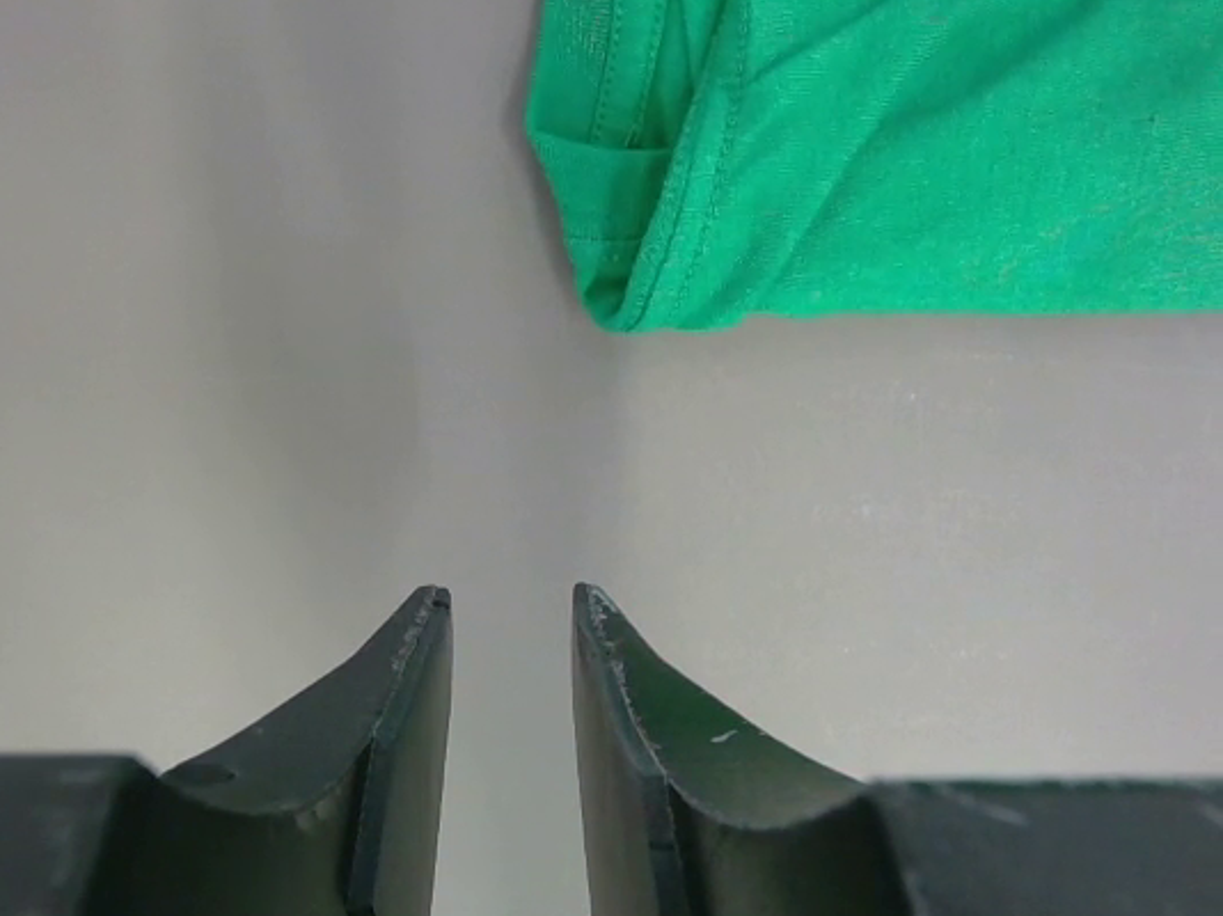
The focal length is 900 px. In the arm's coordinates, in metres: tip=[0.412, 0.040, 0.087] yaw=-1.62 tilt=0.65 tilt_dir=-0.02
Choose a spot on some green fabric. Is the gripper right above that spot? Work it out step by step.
Green fabric: pixel (782, 127)
Spot straight below the gripper: (517, 511)
Gap right in the image ≈ 0.050 m
Gap up in the image ≈ 0.081 m
Image right, in the arm's axes = (cos(yaw), sin(yaw)) = (cos(-1.62), sin(-1.62)) = (-0.049, -0.999)
Image up, in the arm's axes = (-sin(yaw), cos(yaw)) = (0.999, -0.049)
Move = gap right · image right + gap up · image up = 0.050 · (-0.049, -0.999) + 0.081 · (0.999, -0.049) = (0.078, -0.054) m
Goal = tip + move = (0.412, 0.040) + (0.078, -0.054) = (0.490, -0.014) m
Length of the move = √(0.078² + (-0.054)²) = 0.095 m
Lined up (within 0.02 m)? 0.095 ≥ 0.02, so no
